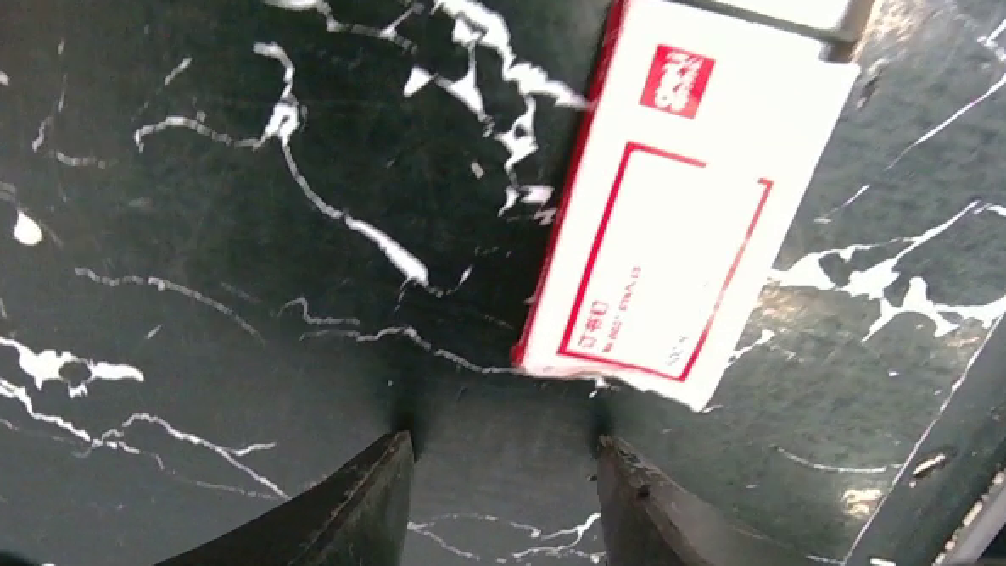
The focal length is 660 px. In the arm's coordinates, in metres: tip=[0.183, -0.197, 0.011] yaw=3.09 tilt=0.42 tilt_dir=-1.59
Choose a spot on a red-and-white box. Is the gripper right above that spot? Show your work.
Red-and-white box: at (715, 112)
Going straight down, the gripper lands at: (503, 444)
Gap right in the image ≈ 0.034 m
Gap up in the image ≈ 0.073 m
Image right, in the arm's axes = (cos(yaw), sin(yaw)) = (cos(3.09), sin(3.09)) = (-0.999, 0.052)
Image up, in the arm's axes = (-sin(yaw), cos(yaw)) = (-0.052, -0.999)
Move = gap right * image right + gap up * image up = 0.034 * (-0.999, 0.052) + 0.073 * (-0.052, -0.999) = (-0.038, -0.071) m
New position = tip + move = (0.183, -0.197) + (-0.038, -0.071) = (0.145, -0.268) m
Length of the move = sqrt((-0.038)^2 + (-0.071)^2) = 0.081 m
Lined up (within 0.02 m)? 0.081 >= 0.02, so no
